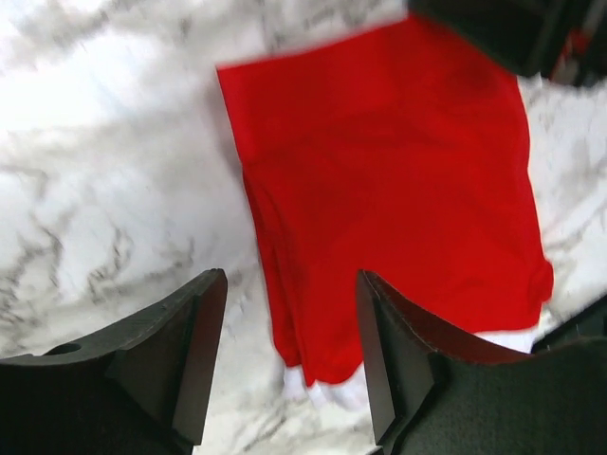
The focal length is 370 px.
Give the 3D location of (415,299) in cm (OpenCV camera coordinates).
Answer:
(6.7, 4.1, 22.7)

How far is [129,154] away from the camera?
0.158 m

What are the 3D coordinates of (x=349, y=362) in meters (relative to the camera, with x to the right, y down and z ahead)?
(0.025, 0.076, 0.217)

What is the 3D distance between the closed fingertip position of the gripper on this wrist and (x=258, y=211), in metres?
0.045

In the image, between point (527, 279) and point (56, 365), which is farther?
point (527, 279)

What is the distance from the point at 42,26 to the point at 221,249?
0.369ft

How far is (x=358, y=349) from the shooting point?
0.703 ft

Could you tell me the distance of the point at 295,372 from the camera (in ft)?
0.729

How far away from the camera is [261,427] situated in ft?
0.732

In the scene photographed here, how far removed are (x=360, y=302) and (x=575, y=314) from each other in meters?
0.291

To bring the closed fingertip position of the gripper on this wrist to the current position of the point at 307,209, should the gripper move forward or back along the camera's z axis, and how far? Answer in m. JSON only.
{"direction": "forward", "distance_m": 0.036}

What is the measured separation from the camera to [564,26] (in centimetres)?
12.1

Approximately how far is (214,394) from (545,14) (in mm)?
226

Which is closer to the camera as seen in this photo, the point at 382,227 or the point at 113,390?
the point at 113,390

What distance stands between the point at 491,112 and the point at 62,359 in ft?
0.738

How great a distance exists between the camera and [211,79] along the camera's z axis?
163mm

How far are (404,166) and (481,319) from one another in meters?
0.125

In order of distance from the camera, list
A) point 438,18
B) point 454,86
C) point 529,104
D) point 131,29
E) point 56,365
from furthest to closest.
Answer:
point 529,104, point 454,86, point 438,18, point 131,29, point 56,365

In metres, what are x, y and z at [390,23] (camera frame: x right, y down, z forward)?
(0.041, -0.102, 0.181)

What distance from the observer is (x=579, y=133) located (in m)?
0.266

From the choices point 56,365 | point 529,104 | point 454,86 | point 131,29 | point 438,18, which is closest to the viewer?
point 56,365

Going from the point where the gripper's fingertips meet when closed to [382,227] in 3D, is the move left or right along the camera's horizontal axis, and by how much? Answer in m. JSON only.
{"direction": "right", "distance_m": 0.049}

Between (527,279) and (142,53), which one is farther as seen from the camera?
(527,279)

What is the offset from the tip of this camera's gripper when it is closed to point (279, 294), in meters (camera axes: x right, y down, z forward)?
(-0.008, 0.015, 0.051)

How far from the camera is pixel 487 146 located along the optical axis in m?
0.215

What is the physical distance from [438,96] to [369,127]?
45 millimetres

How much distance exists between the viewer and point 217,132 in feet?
0.557
